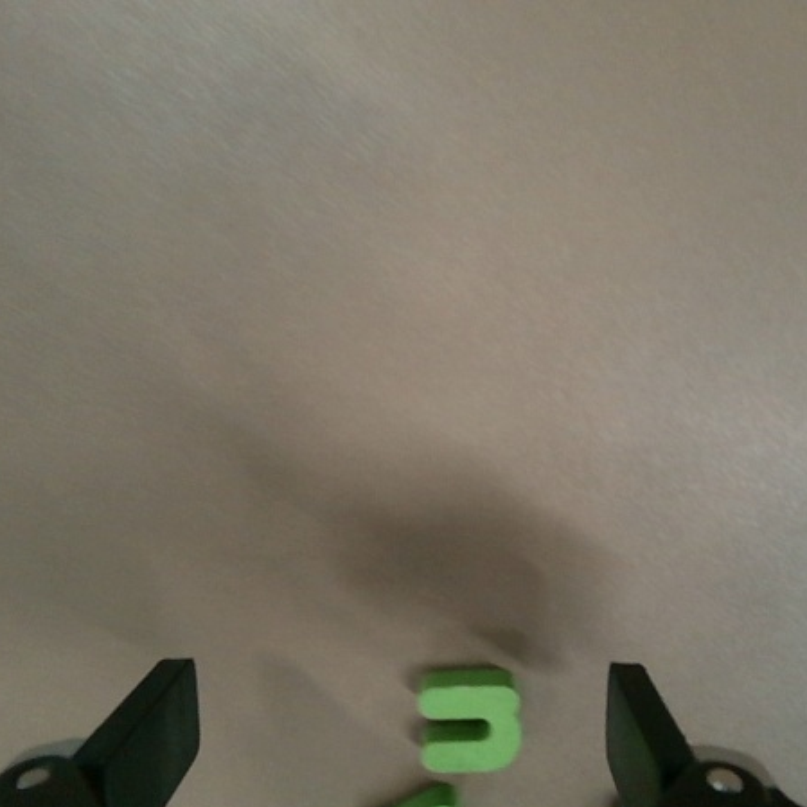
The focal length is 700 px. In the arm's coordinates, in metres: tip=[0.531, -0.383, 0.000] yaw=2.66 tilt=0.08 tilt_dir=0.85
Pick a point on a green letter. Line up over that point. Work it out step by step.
Green letter: at (466, 719)
Going straight down, the gripper lands at: (404, 687)
Error right in the picture ≈ 0.015 m
Error up in the picture ≈ -0.009 m
Picture right, in the arm's axes = (cos(yaw), sin(yaw)) = (cos(2.66), sin(2.66)) = (-0.886, 0.463)
Picture up, in the arm's axes = (-sin(yaw), cos(yaw)) = (-0.463, -0.886)
Move = error right × picture right + error up × picture up = 0.015 × (-0.886, 0.463) + (-0.009) × (-0.463, -0.886) = (-0.009, 0.015) m
Goal = tip + move = (0.531, -0.383) + (-0.009, 0.015) = (0.522, -0.368) m
Length of the move = √((-0.009)² + 0.015²) = 0.017 m
Lined up already (within 0.02 m)? 0.017 < 0.02, so yes
